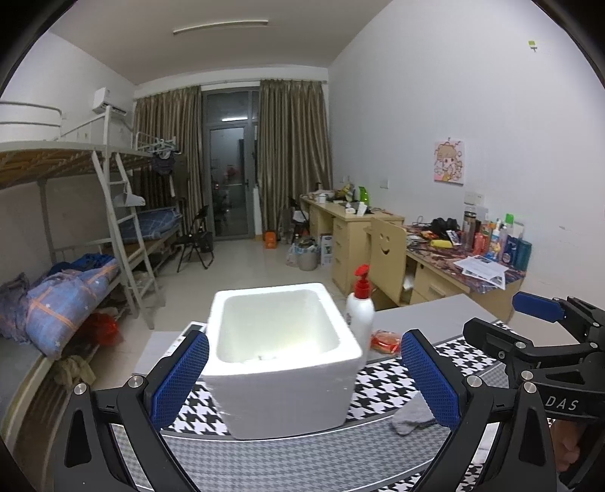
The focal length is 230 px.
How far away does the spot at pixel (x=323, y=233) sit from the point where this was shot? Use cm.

274.2

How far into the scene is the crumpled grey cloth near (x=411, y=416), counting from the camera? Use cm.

26.2

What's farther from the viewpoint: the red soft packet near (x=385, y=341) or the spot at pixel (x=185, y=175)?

spot at pixel (x=185, y=175)

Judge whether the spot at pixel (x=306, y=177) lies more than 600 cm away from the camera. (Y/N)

N.

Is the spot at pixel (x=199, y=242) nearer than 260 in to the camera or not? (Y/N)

Y.

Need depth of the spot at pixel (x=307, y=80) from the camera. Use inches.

120.1

